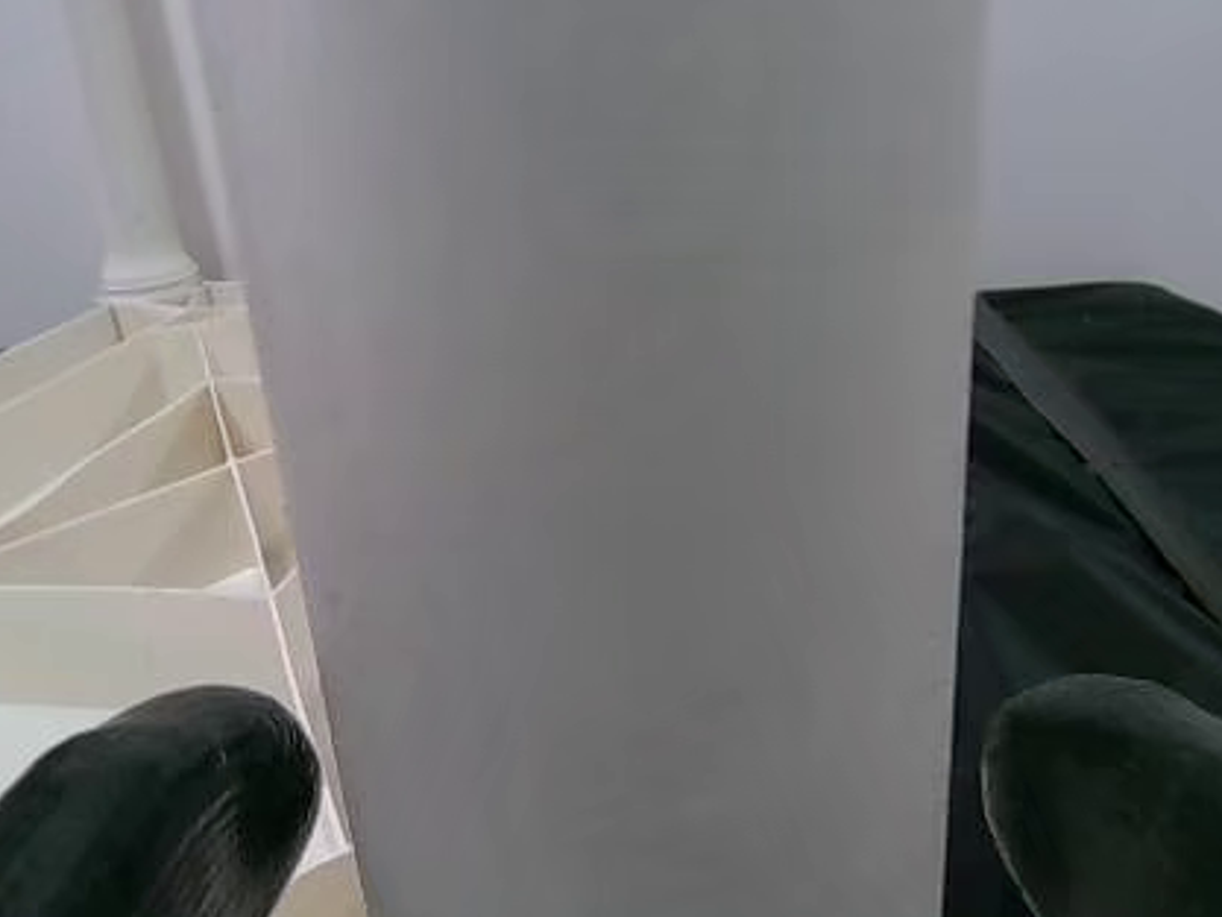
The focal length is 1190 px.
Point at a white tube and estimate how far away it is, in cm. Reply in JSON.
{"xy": [602, 771], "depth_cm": 6.7}
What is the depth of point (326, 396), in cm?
6.8
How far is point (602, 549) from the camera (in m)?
0.06
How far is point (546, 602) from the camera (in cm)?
6.4
